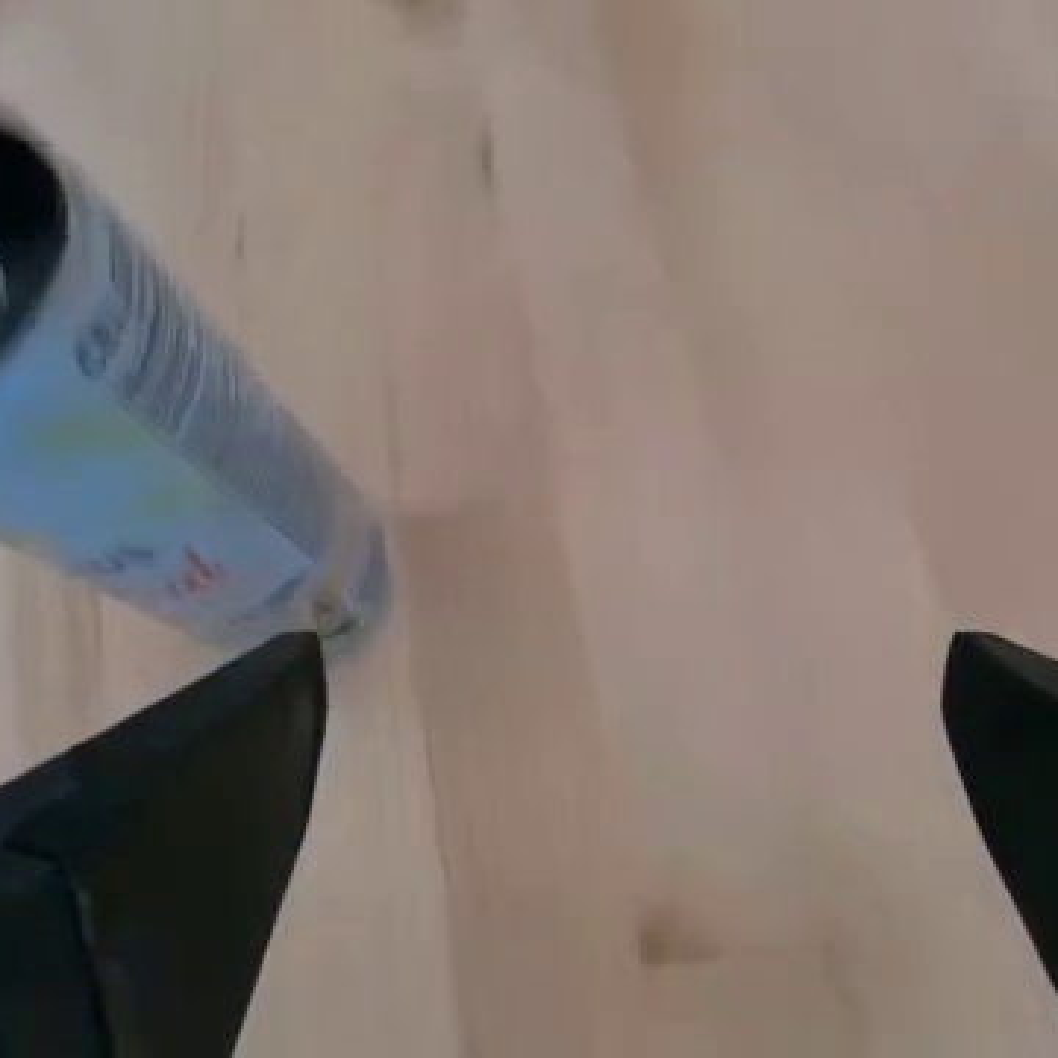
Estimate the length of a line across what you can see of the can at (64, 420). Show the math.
Physical span ≈ 5.4 cm
Edges: (4, 541), (146, 257)
Span in the image = √((146 - 4)² + (541 - 257)²) = 318 px
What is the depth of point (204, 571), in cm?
19.4
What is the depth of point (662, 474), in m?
0.274
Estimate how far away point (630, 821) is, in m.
0.243
